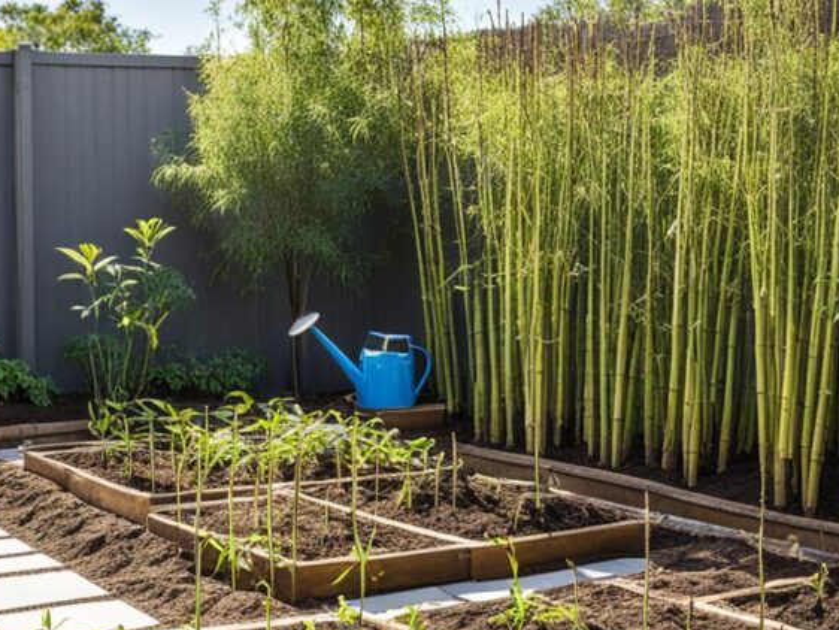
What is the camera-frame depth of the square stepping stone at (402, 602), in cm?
428.5
